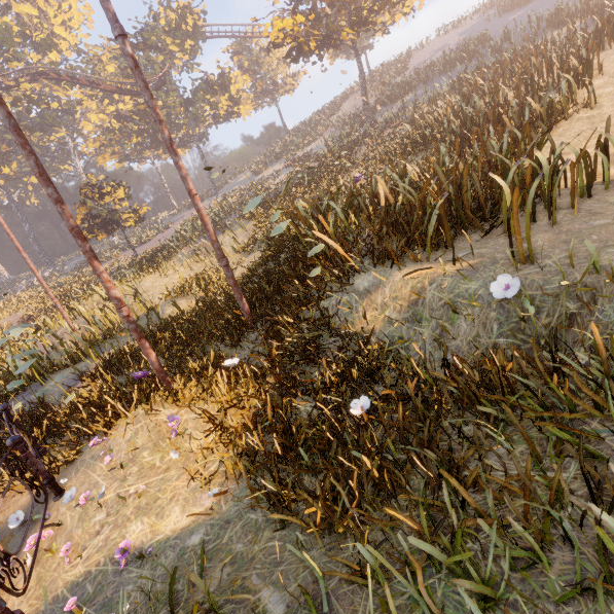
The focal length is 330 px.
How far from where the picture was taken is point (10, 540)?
4.24 meters

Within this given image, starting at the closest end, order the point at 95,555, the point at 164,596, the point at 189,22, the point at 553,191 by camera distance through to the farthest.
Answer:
1. the point at 164,596
2. the point at 95,555
3. the point at 553,191
4. the point at 189,22

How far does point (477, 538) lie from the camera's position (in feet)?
5.57

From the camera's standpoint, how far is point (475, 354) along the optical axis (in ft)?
11.5

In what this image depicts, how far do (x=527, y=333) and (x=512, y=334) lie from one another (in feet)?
0.43

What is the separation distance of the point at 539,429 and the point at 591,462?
38cm

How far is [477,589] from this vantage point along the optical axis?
4.37ft

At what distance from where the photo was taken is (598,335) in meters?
2.21

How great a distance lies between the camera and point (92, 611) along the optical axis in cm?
302

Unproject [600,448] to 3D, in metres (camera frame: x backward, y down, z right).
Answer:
(-1.91, 0.81, 1.67)

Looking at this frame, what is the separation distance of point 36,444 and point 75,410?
125 cm

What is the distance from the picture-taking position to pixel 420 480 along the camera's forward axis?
2.73 metres

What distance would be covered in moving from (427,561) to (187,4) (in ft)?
156

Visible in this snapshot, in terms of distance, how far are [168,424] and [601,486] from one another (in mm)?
4339

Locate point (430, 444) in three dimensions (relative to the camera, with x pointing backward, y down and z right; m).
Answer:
(-2.81, 1.17, 1.05)

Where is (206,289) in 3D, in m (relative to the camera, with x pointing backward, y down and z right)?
(-12.70, -0.67, -3.93)

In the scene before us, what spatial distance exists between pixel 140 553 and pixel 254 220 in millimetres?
17058

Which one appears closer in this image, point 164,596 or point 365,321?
point 164,596

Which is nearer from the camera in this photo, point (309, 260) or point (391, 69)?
point (309, 260)

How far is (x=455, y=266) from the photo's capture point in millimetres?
4415

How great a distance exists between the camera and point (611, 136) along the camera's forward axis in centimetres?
526

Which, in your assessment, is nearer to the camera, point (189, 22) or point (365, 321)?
point (365, 321)

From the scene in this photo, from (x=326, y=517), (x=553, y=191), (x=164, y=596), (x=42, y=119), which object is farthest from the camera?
(x=42, y=119)
